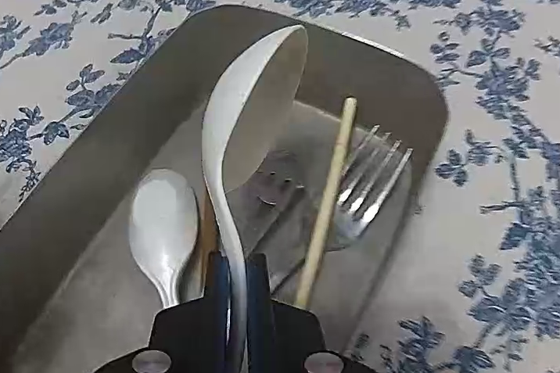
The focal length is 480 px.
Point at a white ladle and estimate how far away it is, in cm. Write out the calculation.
Position in the image: (162, 210)
Edge pixels: (128, 231), (195, 244)
Span in the image = √((195 − 128)² + (244 − 231)²) = 68 px
Physical span ≈ 2.9 cm
Distance = focal length × physical span ÷ span in the image = 480 × 2.9 ÷ 68 = 20.5 cm
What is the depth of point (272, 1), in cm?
30.4
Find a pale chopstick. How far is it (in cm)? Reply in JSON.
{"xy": [323, 224], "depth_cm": 19.4}
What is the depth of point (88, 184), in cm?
19.3
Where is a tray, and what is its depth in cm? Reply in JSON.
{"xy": [53, 299], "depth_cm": 19.3}
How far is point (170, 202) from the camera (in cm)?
20.2
